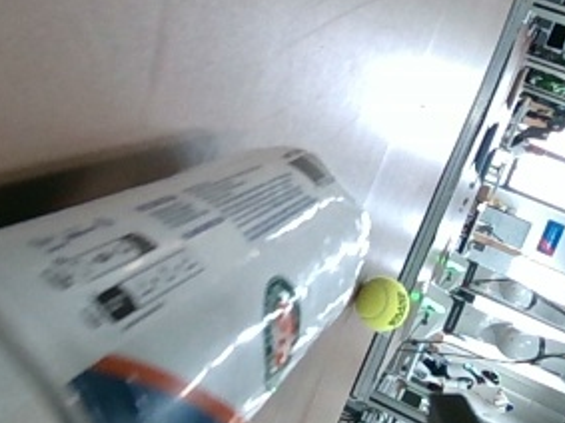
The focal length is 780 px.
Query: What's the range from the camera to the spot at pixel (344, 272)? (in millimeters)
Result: 260 millimeters.
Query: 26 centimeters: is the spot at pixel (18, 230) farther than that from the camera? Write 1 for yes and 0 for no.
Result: 0
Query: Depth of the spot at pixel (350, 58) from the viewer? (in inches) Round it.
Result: 19 inches.
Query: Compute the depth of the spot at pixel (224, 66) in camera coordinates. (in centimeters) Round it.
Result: 29 centimeters.
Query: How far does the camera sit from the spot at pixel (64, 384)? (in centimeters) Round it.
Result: 13 centimeters.
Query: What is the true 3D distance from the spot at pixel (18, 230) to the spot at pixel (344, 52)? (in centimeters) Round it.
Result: 31 centimeters.
